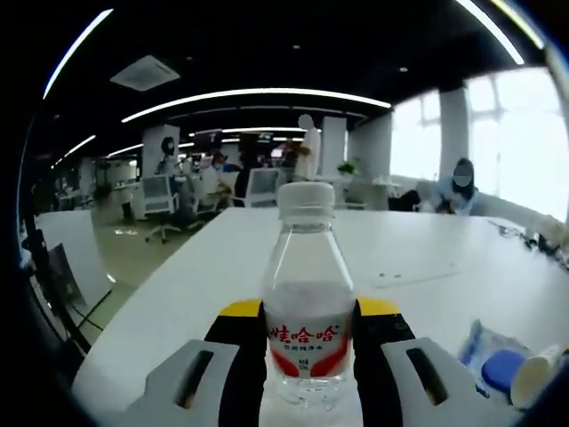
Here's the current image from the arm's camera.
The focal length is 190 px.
**Tell me the distance between the camera and the white table located at (418, 258). Answer in centimeters.**
42 centimetres from the camera.

**Quick one: depth of pixel (300, 363) (centimeters)?**
Approximately 8 centimetres.

**From the viewpoint of this shot, is pixel (424, 331) under 8 centimetres away?**
no

**Compute the depth of pixel (412, 225) in camera coordinates. Answer in centimeters.**
About 71 centimetres.

**how much further back is pixel (425, 156) compared to pixel (439, 353)
Answer in centimeters.**
Pixel (425, 156) sits 279 centimetres further back.

**Where along the depth axis is pixel (380, 149), counting from the camera (centimeters)?**
Its depth is about 440 centimetres.

**How far away from the viewer does pixel (407, 210) sit (centimeters)?**
225 centimetres or so.

